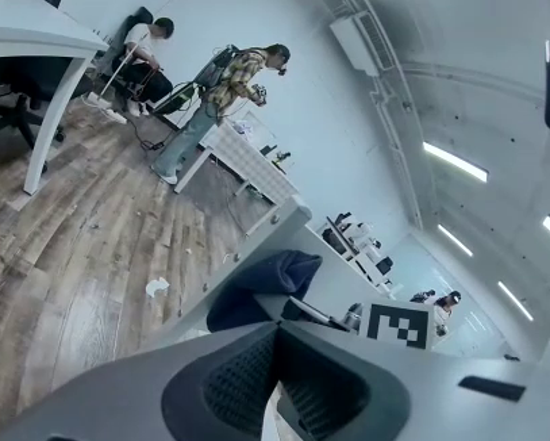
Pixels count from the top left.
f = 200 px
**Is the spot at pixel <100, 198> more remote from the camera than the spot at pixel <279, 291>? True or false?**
True

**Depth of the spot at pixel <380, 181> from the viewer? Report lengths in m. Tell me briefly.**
4.64 m from the camera.

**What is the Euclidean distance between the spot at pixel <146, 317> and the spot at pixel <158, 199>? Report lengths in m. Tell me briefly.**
About 0.94 m.

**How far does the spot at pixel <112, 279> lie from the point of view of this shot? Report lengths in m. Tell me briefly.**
It's 0.76 m away.

